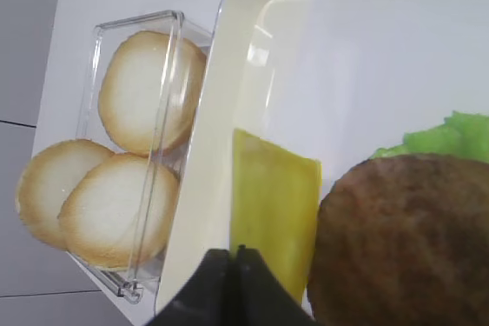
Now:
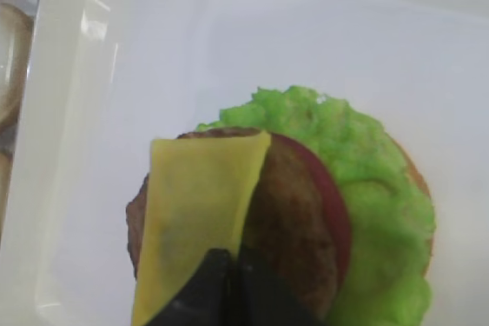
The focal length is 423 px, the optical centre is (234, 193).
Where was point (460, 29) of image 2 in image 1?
out of view
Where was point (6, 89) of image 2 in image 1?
[179, 114]
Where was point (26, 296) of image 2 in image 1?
hidden
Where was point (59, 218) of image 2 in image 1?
[216, 233]
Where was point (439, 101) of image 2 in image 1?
out of view
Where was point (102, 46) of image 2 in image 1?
[266, 72]
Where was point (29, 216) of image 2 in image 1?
[191, 229]
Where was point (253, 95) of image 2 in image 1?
[445, 118]
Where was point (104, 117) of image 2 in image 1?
[265, 140]
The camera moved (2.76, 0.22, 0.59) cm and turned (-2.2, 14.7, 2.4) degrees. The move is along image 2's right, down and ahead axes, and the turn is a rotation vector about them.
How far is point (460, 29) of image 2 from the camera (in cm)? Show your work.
Match in image 1: out of view, so can't triangulate
Depth by eye ≈ 15.0 cm
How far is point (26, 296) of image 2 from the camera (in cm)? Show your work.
Match in image 1: hidden, so can't triangulate
Depth by eye ≈ 28.1 cm
